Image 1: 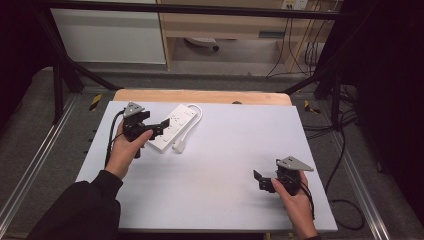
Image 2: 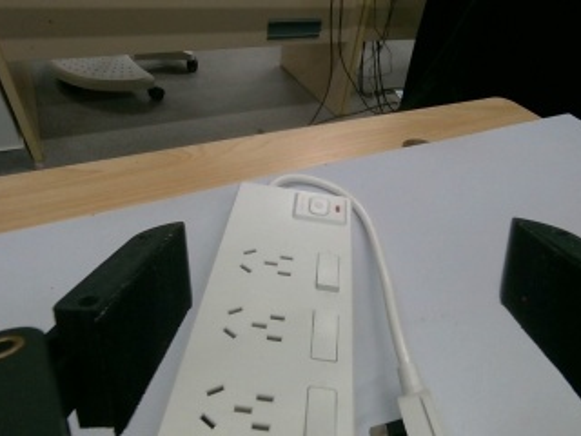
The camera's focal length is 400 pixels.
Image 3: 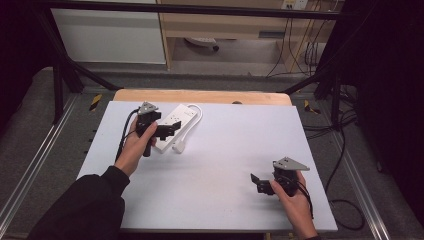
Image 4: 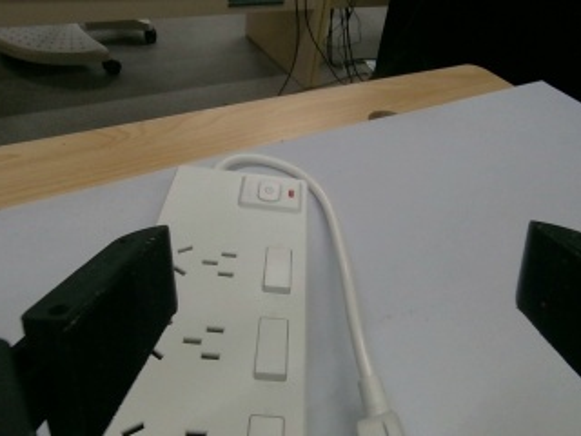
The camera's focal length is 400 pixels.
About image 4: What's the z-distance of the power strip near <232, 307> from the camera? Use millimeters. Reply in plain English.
The power strip near <232, 307> has a depth from the camera of 189 millimetres.

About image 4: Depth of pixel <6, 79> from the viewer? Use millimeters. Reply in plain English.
Pixel <6, 79> lies at roughly 1523 millimetres from the camera.

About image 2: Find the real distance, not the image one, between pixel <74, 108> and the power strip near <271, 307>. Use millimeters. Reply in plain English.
Measured in 3D, the distance from pixel <74, 108> to the power strip near <271, 307> is 1737 millimetres.

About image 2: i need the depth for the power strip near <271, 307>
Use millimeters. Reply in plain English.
The distance from the camera to the power strip near <271, 307> is 219 millimetres.

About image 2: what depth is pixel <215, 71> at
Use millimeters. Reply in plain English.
Pixel <215, 71> has a depth from the camera of 2040 millimetres.

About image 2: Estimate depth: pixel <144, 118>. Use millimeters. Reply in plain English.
Pixel <144, 118> has a depth from the camera of 1629 millimetres.

